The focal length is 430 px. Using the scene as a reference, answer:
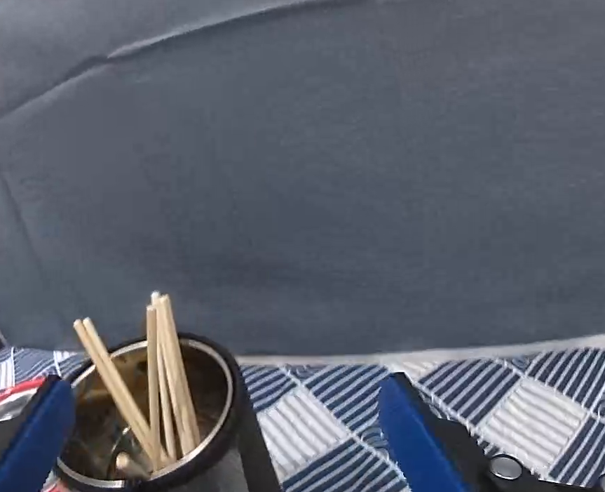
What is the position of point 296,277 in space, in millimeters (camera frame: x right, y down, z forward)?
(-5, 27, 368)

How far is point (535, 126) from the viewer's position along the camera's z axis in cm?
26.9

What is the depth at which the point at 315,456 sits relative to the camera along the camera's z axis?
319 millimetres

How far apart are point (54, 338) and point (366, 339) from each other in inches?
15.57

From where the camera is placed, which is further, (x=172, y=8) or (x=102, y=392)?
(x=172, y=8)

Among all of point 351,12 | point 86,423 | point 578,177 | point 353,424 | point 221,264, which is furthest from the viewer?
point 221,264

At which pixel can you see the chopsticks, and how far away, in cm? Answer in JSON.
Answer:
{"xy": [162, 380], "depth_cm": 21.4}

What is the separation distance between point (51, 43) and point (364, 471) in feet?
1.418

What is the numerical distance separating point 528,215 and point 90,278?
16.60 inches

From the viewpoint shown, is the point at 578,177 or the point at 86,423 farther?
the point at 578,177

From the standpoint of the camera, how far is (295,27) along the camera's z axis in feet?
0.873

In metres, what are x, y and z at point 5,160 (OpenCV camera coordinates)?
(-0.299, -0.094, 0.360)

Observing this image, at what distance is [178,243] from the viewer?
37.3cm

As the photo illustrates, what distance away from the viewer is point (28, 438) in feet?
0.237

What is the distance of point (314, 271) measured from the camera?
36.3 cm

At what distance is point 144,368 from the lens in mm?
225

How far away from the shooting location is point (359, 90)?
28.2 cm

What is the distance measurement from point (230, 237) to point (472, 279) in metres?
0.207
